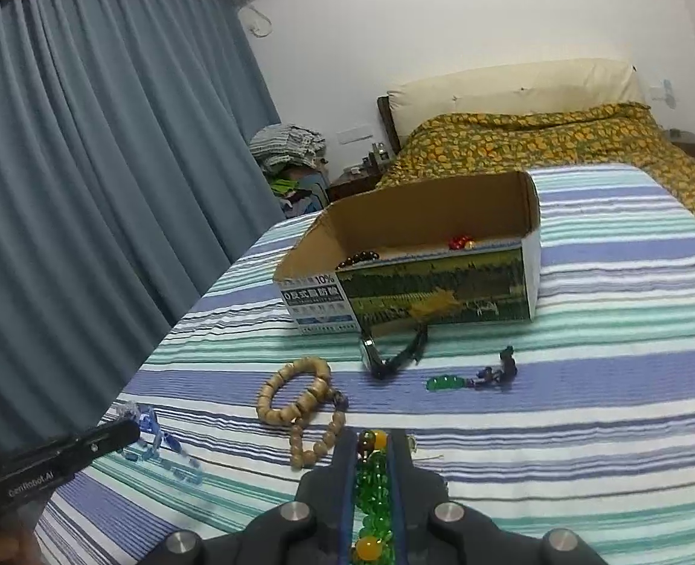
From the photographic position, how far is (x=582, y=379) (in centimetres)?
24.1

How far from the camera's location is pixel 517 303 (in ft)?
1.04

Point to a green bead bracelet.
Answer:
(374, 501)

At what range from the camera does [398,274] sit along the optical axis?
34.7 centimetres

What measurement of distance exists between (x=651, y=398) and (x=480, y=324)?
0.590ft

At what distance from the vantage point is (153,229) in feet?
4.95

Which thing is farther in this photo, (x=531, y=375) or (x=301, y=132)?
(x=301, y=132)

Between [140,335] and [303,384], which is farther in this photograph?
[140,335]

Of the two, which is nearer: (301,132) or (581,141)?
(581,141)

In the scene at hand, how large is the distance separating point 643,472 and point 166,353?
0.63 metres

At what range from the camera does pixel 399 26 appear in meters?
1.99

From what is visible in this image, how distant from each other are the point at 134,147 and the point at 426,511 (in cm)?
184.6

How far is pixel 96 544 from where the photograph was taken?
24.9cm

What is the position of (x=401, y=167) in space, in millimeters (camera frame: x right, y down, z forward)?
(297, -667, 2044)

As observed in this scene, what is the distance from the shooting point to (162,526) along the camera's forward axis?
10.10 inches

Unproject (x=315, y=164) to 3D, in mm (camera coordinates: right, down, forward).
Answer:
(-228, -835, 2512)

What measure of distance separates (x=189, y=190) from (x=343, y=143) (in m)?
1.29

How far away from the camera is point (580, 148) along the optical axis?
5.136 feet
